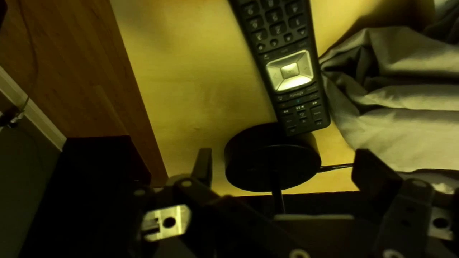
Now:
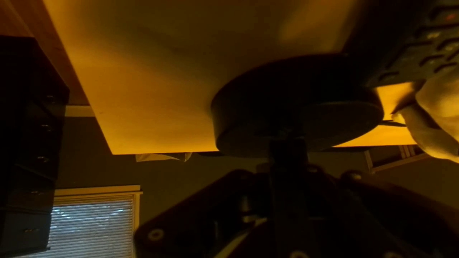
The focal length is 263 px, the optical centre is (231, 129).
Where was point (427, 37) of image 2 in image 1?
[284, 112]
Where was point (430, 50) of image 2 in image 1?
[297, 116]
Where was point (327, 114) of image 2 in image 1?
[276, 152]
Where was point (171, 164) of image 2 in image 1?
hidden
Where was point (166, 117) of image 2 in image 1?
hidden
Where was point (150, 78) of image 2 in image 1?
[190, 143]
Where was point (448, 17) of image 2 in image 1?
[284, 105]
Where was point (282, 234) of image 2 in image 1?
on the gripper
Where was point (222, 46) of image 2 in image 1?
[217, 125]
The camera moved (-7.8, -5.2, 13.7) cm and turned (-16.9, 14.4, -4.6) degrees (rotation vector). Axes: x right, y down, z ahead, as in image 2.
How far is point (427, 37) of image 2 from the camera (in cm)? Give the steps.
Match in image 1: (284, 112)
Lens distortion: small
Without the rotation = (284, 112) rotated by (16.9, -14.4, 4.6) degrees = (222, 33)
Disparity in x = 222 - 427 = -205 px
Pixels from centre = 222 - 231 = -9 px
Depth = (focal length × move right - pixels from centre × move ahead) / disparity = (263 × (-7.8) - (-9) × 13.7) / (-205) = (-2051.4 - (-123.3)) / (-205) = -1928.1 / (-205) = 9.4 cm
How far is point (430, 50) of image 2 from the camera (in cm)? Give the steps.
Match in image 1: (297, 116)
Lens distortion: small
Without the rotation = (297, 116) rotated by (16.9, -14.4, 4.6) degrees = (235, 39)
Disparity in x = 235 - 430 = -195 px
Pixels from centre = 235 - 231 = 4 px
Depth = (focal length × move right - pixels from centre × move ahead) / disparity = (263 × (-7.8) - 4 × 13.7) / (-195) = (-2051.4 - 54.8) / (-195) = -2106.2 / (-195) = 10.8 cm
